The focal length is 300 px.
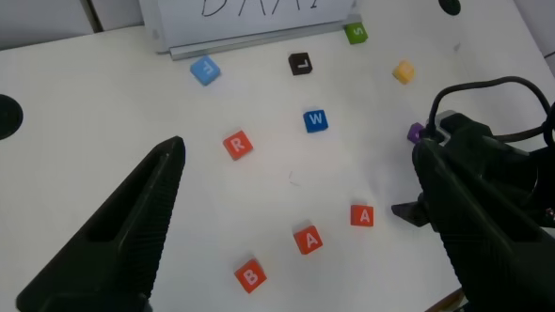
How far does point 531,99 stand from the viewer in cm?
64.9

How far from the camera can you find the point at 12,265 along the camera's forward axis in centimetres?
32.0

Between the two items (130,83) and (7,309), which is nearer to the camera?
(7,309)

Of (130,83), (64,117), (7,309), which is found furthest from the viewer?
(130,83)

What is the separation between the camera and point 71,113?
0.373 m

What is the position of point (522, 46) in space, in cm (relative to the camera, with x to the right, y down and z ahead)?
(54.7, -24.5, 68.2)

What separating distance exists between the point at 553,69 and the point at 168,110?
0.850 metres

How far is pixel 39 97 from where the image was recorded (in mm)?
366

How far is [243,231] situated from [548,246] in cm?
35.4

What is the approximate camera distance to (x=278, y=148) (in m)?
0.445

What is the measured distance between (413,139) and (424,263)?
0.200m

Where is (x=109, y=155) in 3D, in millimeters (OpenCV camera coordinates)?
(-210, -1, 374)

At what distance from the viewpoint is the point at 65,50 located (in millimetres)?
388

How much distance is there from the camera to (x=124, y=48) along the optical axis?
1.348ft

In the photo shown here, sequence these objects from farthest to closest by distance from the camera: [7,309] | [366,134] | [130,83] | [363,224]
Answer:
1. [366,134]
2. [363,224]
3. [130,83]
4. [7,309]

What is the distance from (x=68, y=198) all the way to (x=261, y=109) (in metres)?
0.271

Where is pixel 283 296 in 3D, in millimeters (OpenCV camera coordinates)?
(8, 185, 397)

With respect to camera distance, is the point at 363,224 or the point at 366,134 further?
the point at 366,134

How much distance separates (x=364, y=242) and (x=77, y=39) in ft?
1.603

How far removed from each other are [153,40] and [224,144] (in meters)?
0.166

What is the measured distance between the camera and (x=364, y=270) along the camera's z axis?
0.440 m

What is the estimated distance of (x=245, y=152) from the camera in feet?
1.356

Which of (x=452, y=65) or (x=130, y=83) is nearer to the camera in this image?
(x=130, y=83)
